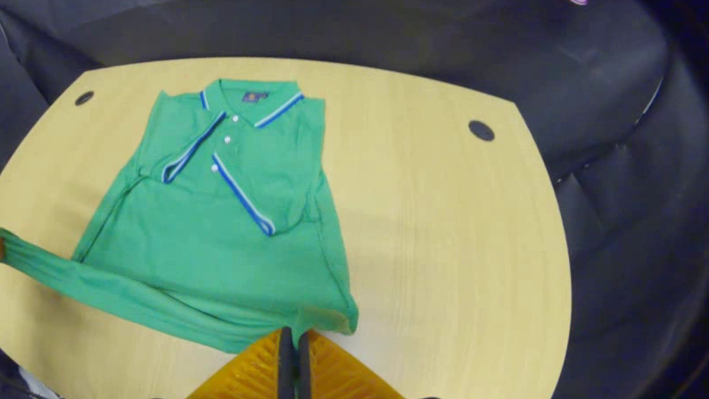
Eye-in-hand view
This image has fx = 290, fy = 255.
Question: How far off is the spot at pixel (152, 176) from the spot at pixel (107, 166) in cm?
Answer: 11.0 centimeters.

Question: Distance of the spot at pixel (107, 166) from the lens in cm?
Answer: 32.1 centimeters.

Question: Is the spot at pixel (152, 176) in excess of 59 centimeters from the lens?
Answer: No.

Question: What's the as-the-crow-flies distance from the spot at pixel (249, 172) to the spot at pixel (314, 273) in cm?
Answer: 16.9 centimeters.

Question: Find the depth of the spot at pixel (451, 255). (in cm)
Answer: 34.3 centimeters.

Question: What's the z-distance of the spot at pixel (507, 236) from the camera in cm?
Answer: 37.2 centimeters.

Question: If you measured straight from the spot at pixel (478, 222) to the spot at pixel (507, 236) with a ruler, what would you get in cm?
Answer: 5.3 centimeters.

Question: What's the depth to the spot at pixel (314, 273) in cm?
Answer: 29.9 centimeters.

